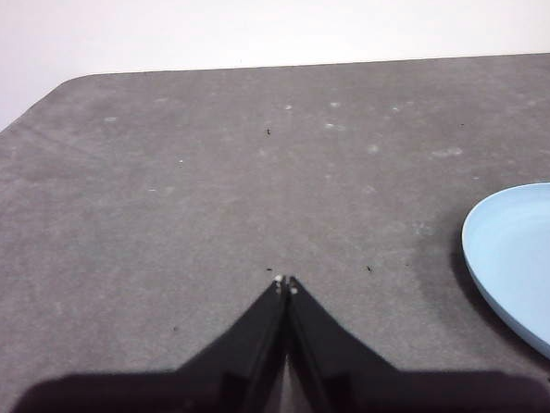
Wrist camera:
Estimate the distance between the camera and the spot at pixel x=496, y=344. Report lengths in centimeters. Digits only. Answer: 24.7
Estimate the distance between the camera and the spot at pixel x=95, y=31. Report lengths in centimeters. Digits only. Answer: 71.2
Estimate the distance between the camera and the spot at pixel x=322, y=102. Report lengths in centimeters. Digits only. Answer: 59.4
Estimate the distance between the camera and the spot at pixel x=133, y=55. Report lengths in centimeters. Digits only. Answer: 73.4
